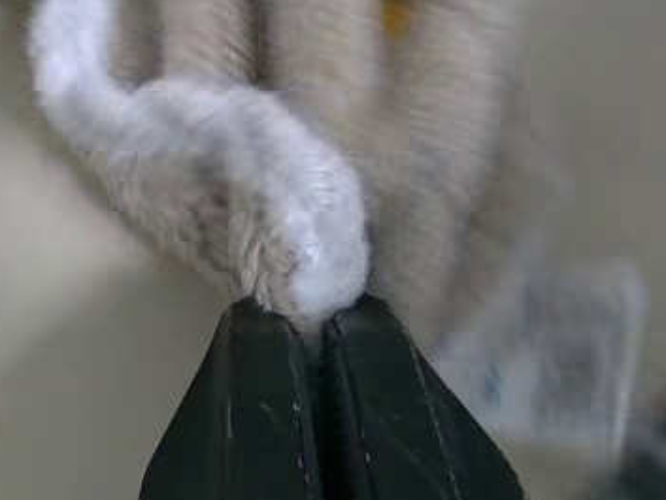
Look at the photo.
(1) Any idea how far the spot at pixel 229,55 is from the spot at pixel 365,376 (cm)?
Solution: 4.3
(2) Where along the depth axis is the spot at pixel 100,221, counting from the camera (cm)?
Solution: 9.8
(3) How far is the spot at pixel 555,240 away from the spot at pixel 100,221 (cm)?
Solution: 6.3
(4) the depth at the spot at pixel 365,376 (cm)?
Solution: 7.3
